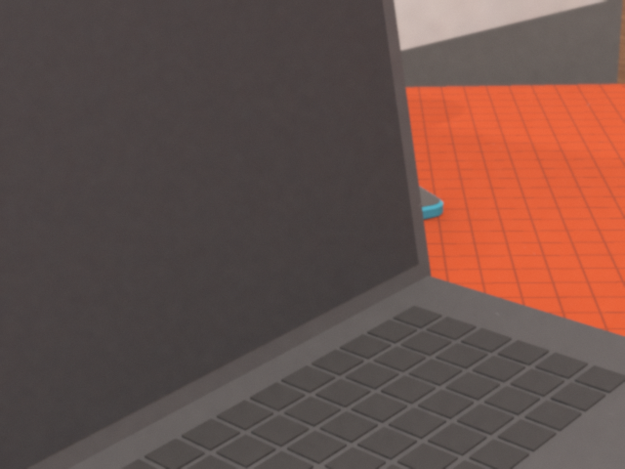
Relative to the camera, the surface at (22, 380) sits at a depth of 44.8 cm.
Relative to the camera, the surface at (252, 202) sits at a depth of 52.6 cm.
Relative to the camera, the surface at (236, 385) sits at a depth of 52.2 cm.
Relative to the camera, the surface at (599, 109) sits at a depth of 91.9 cm.
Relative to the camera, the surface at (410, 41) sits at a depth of 427.1 cm.
